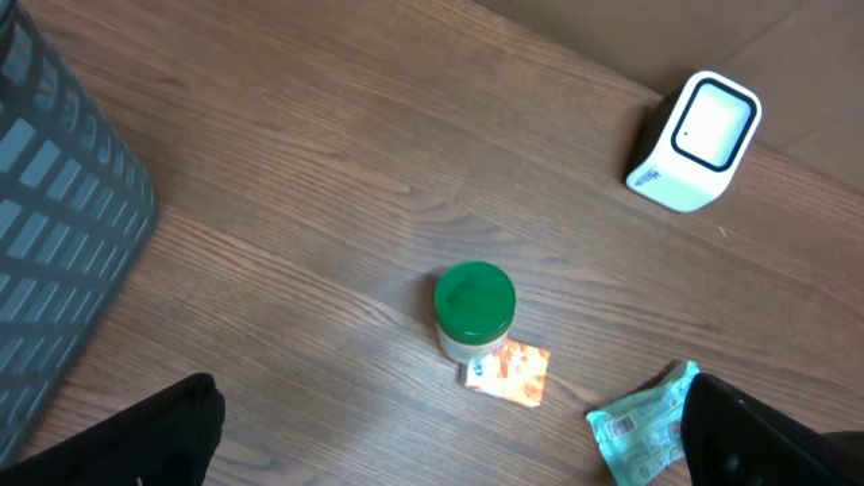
Which way do you tap the teal wrapper, left or right in this view, to close the gap between it and the orange packet at <505, 373>? Left.
If the green-lidded jar were nudged slightly to the right in the image, would the gap between it and the teal wrapper in the photo shrink? Yes.
Which is safer from a crop that removes the top part of the photo, the green-lidded jar or the orange packet at <505, 373>? The orange packet.
